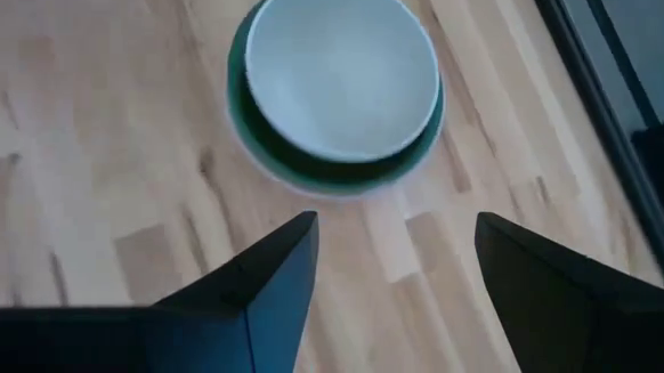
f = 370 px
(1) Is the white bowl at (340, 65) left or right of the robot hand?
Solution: Left
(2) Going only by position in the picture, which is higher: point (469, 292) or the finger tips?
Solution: The finger tips
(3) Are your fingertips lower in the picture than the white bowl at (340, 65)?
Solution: Yes
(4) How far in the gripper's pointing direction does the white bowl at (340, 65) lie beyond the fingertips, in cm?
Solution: 21.8 cm
